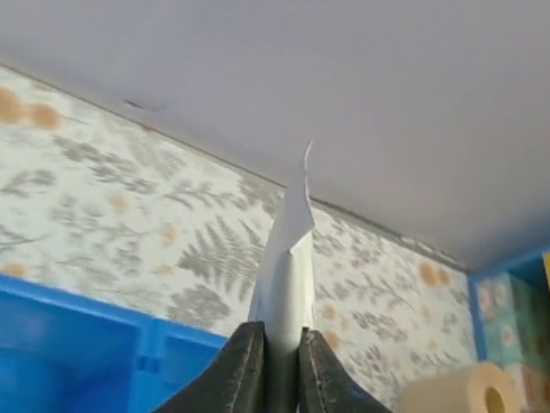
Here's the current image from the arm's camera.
Say how far the spot at [155, 189] is from the spot at [511, 97]. Use mm.
400 millimetres
How much distance lies between the spot at [197, 162] and the spot at [427, 298], point to point, in mm?
401 millimetres
Report the depth value at the spot at [382, 296]. Use mm.
808 millimetres
Which is farther out, the spot at [155, 189] or the spot at [427, 298]?
the spot at [427, 298]
